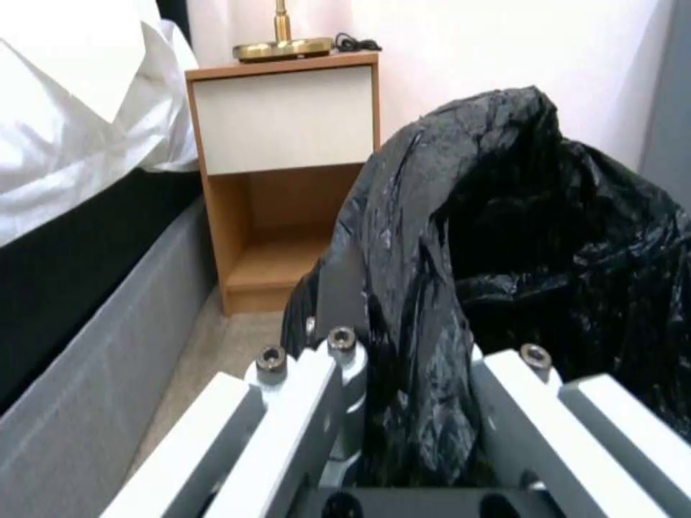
- How much distance separates the camera from the spot at (251, 51)?
A) 185 cm
B) 74 cm
C) 117 cm
- B) 74 cm
- What is the depth separation between the spot at (40, 260) and the spot at (422, 83), the farther of the two?
A) 16 cm
B) 30 cm
C) 56 cm
- C) 56 cm
- I'd like the distance from the camera to the spot at (443, 85).
A) 397 cm
B) 161 cm
C) 102 cm
D) 253 cm
- C) 102 cm
- Going by depth from the camera, is the spot at (142, 85) the nearer one relative to the spot at (286, 247)?
A) Yes
B) No
- A) Yes
- Depth reading at the spot at (115, 292)?
A) 112 cm
B) 61 cm
- B) 61 cm
